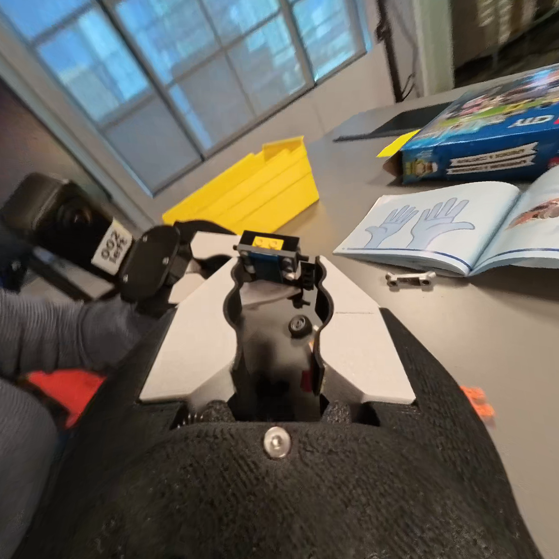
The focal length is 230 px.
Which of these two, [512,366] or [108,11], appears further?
[108,11]

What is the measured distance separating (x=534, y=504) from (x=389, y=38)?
1000 millimetres

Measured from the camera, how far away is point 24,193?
138 mm

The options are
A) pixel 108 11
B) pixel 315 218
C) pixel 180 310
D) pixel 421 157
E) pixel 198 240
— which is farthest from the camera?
pixel 108 11

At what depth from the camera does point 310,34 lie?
2.480 meters

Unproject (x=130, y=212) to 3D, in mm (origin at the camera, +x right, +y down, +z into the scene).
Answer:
(-1491, -675, 2348)

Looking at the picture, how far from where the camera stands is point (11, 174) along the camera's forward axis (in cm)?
110.4

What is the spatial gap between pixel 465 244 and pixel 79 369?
460 mm

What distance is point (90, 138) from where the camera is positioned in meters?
2.247

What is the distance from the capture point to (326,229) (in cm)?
33.0

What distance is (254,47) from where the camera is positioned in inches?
94.02

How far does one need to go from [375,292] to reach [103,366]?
1.130ft

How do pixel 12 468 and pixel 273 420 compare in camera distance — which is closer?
pixel 273 420

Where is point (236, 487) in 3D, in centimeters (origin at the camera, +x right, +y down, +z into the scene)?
(-0.8, 3.9, 4.4)

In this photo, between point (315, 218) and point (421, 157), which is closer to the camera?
point (421, 157)

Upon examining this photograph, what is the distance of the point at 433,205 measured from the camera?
0.750ft

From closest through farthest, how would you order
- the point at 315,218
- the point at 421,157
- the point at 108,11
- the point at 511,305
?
the point at 511,305
the point at 421,157
the point at 315,218
the point at 108,11

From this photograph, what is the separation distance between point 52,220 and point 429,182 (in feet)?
1.184

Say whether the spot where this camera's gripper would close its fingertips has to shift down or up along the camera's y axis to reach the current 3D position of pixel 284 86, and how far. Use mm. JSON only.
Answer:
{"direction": "up", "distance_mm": 2136}

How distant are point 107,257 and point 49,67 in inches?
124.38

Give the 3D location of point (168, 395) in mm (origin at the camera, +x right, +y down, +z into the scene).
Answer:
(-30, 31, 63)

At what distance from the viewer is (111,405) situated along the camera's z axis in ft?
0.200

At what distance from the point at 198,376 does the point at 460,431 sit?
0.068 meters

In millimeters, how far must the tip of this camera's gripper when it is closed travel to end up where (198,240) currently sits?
84

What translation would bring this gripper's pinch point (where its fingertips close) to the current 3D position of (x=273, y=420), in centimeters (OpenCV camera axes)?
(-0.4, 11.3, 1.2)

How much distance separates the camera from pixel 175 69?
227.1 cm

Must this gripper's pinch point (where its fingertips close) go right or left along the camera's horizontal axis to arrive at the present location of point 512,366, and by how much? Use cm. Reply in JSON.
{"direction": "right", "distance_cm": 12.6}
